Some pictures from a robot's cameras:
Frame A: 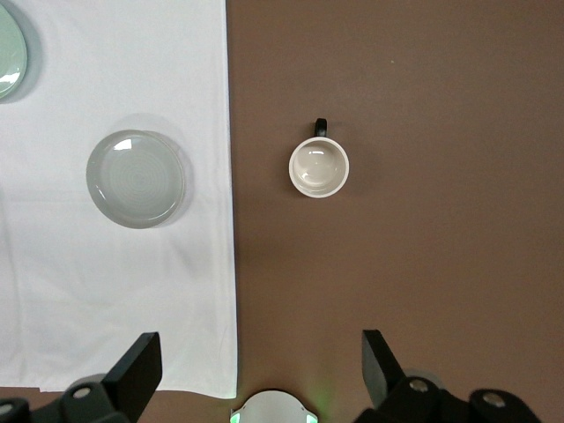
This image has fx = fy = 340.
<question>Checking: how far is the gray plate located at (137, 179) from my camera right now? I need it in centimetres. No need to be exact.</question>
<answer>64</answer>
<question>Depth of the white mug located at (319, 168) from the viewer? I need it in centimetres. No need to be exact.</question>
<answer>62</answer>
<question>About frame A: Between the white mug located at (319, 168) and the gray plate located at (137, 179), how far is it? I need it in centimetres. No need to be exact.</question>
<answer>34</answer>
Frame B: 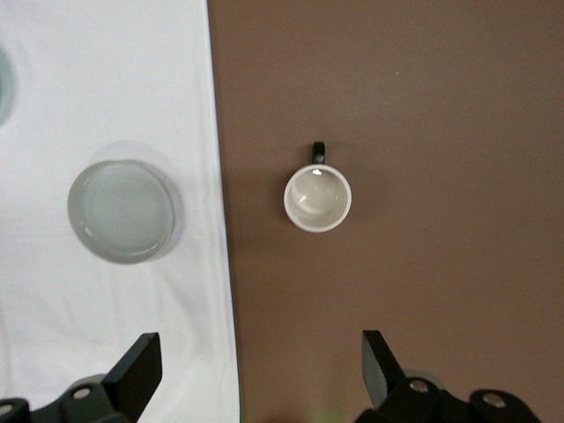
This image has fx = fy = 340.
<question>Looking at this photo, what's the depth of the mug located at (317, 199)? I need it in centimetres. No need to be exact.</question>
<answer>57</answer>
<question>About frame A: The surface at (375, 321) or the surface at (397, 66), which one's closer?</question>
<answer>surface at (397, 66)</answer>
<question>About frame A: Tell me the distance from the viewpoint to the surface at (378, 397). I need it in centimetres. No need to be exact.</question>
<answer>12</answer>
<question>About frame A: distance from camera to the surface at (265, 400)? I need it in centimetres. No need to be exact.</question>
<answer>70</answer>
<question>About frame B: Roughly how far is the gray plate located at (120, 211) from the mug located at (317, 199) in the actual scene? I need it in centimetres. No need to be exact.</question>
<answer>34</answer>
